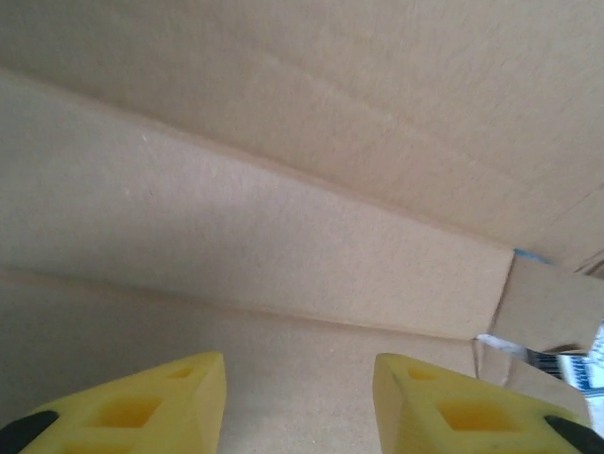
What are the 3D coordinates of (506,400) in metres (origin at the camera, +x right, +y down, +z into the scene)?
(0.035, 0.030, 0.068)

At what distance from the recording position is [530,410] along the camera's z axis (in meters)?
0.065

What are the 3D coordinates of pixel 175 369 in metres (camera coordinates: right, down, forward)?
(-0.026, 0.029, 0.080)

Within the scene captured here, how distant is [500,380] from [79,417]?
0.199m

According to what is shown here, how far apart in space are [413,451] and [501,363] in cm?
16.4

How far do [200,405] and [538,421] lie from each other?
2.26 inches

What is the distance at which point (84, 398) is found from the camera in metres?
0.067

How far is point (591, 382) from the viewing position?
0.205 m

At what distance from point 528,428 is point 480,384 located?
0.54 inches

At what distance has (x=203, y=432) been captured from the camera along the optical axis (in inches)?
2.95

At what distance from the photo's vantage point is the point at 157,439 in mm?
56

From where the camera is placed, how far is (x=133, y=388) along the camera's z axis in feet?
0.233

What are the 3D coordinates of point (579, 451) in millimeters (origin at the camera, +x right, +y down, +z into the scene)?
(38, 31, 54)

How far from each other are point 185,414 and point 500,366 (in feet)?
0.614

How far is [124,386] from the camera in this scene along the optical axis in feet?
0.234

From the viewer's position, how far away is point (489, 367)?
200mm

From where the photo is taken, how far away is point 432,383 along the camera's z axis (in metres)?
0.074
